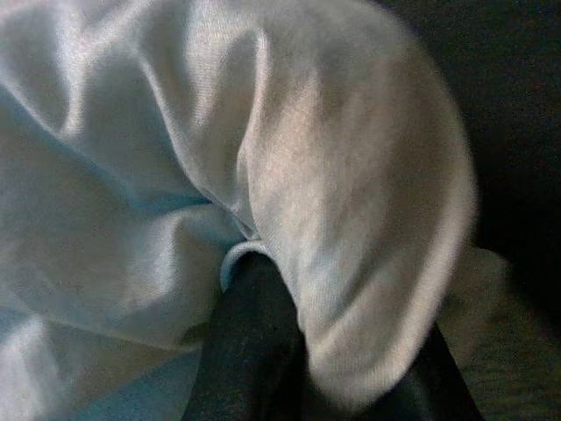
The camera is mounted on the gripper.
Q1. I'd like the distance from the camera to the point at column 159, row 365. (in cm)
A1. I'd estimate 7.8 centimeters.

Q2. I'd like the distance from the camera to the point at column 184, row 69. (in cm)
A2. I'd estimate 6.1 centimeters.

Q3. I'd like the distance from the camera to the point at column 171, row 360. (in cm)
A3. I'd estimate 7.8 centimeters.

